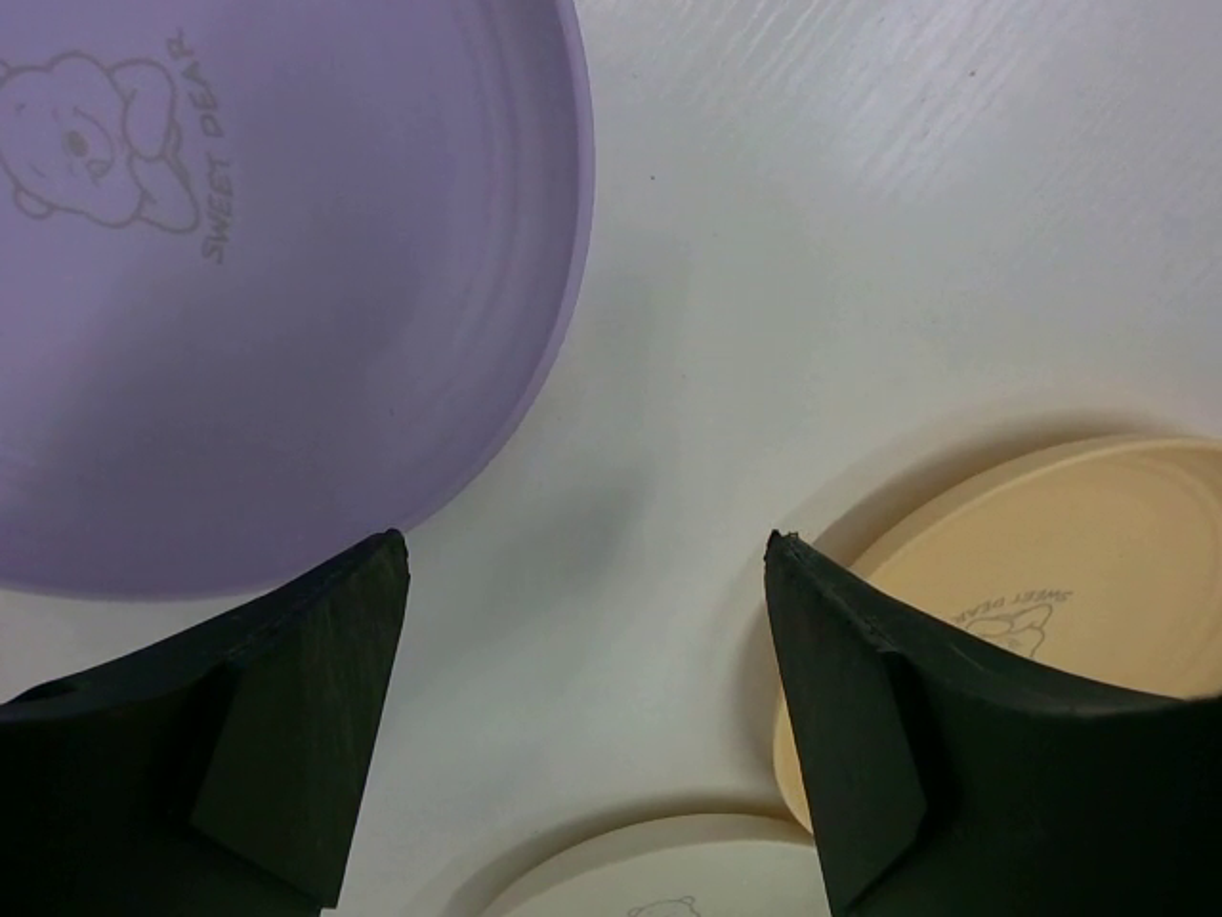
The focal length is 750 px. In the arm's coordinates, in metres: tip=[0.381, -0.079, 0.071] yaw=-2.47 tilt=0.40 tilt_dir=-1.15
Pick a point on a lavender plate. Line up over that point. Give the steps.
Lavender plate: at (294, 224)
Where the gripper would land: (568, 419)
Error right in the image ~ -0.061 m
Error up in the image ~ 0.055 m
Image right, in the arm's axes = (cos(yaw), sin(yaw)) = (cos(-2.47), sin(-2.47)) = (-0.783, -0.622)
Image up, in the arm's axes = (-sin(yaw), cos(yaw)) = (0.622, -0.783)
Move = error right * image right + error up * image up = -0.061 * (-0.783, -0.622) + 0.055 * (0.622, -0.783) = (0.082, -0.005) m
New position = tip + move = (0.381, -0.079) + (0.082, -0.005) = (0.463, -0.084) m
Distance to move = sqrt(0.082**2 + (-0.005)**2) = 0.082 m
Lined up before moving (within 0.02 m)? 0.082 >= 0.02, so no
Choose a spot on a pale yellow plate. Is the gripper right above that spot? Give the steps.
Pale yellow plate: at (1075, 554)
Where the gripper would land: (568, 419)
Error right in the image ~ 0.175 m
Error up in the image ~ -0.065 m
Image right, in the arm's axes = (cos(yaw), sin(yaw)) = (cos(-2.47), sin(-2.47)) = (-0.783, -0.622)
Image up, in the arm's axes = (-sin(yaw), cos(yaw)) = (0.622, -0.783)
Move = error right * image right + error up * image up = 0.175 * (-0.783, -0.622) + (-0.065) * (0.622, -0.783) = (-0.177, -0.058) m
New position = tip + move = (0.381, -0.079) + (-0.177, -0.058) = (0.204, -0.137) m
Distance to move = sqrt((-0.177)**2 + (-0.058)**2) = 0.186 m
Lined up (within 0.02 m)? 0.186 >= 0.02, so no
